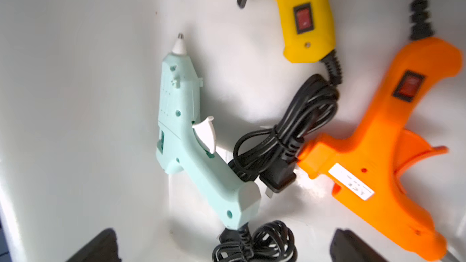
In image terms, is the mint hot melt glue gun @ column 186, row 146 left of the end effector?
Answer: Yes
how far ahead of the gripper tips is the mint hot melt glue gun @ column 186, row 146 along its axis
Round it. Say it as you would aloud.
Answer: Three inches
